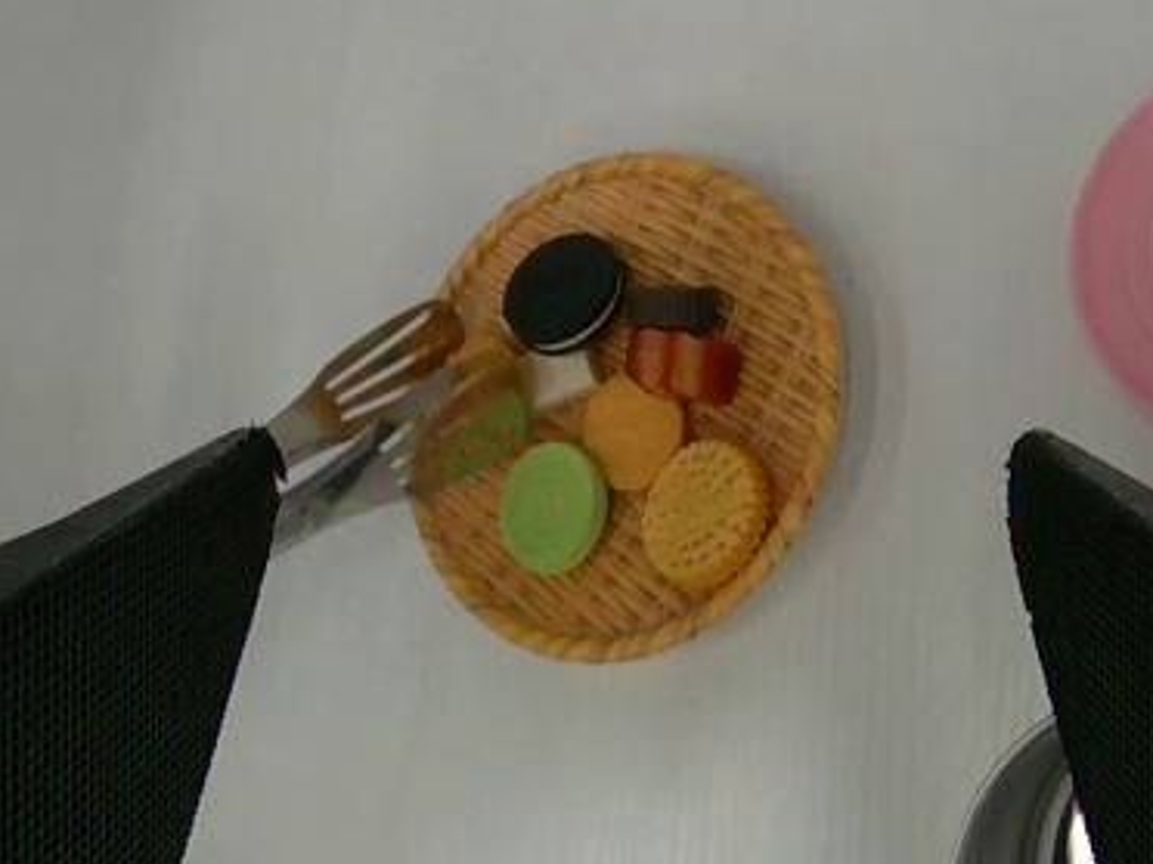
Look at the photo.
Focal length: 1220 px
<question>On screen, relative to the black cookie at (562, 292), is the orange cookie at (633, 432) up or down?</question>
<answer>Down</answer>
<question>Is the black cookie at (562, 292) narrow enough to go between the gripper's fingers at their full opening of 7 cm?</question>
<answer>Yes</answer>
